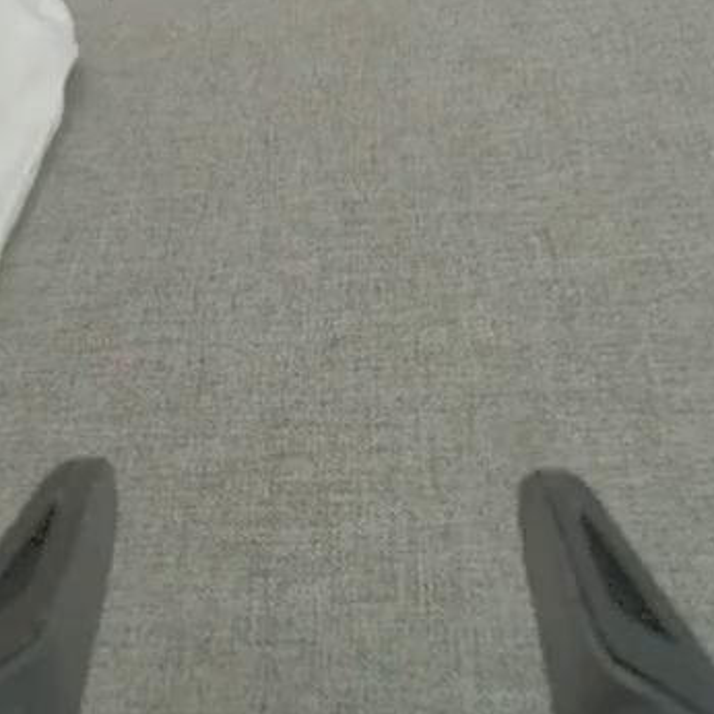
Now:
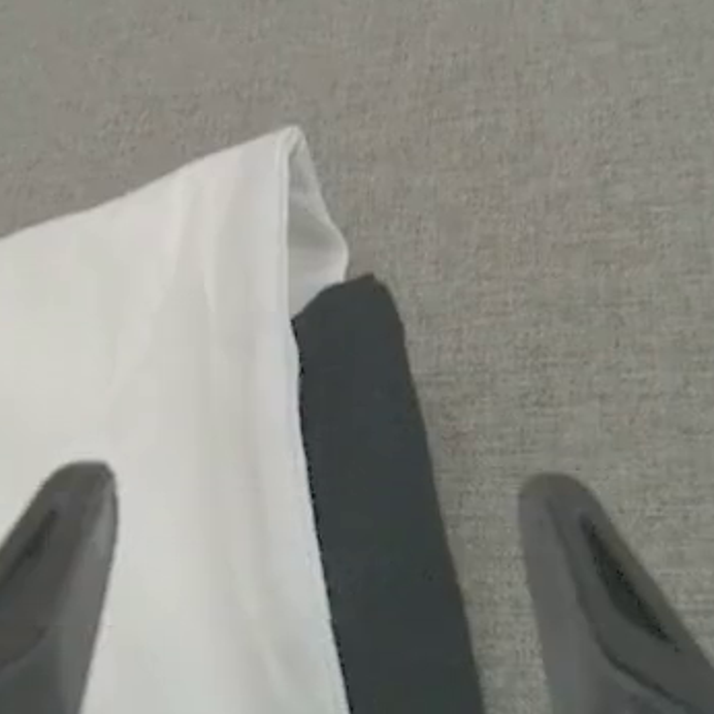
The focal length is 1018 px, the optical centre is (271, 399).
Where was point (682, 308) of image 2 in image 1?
[365, 667]
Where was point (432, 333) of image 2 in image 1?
hidden
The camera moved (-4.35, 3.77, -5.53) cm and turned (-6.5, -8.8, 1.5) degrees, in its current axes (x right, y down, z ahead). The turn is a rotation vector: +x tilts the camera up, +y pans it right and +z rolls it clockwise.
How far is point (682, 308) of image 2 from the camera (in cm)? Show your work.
Same point in image 1: (365, 667)
Lens distortion: small
Corrected for the turn = (365, 667) rotated by (6.5, 8.8, -1.5) degrees = (528, 547)
Disparity in y = 547 - 308 = 239 px
Pixels from centre = 547 - 399 = 148 px
Depth = (focal length * move down - pixels from centre * move ahead) / disparity = (1018 * 3.77 - 148 * (-5.53)) / 239 = (3837.86 - (-818.44)) / 239 = 4656.3 / 239 = 19.5 cm
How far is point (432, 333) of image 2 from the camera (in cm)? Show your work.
Same point in image 1: hidden, so can't triangulate
Depth by eye ~ 20.6 cm
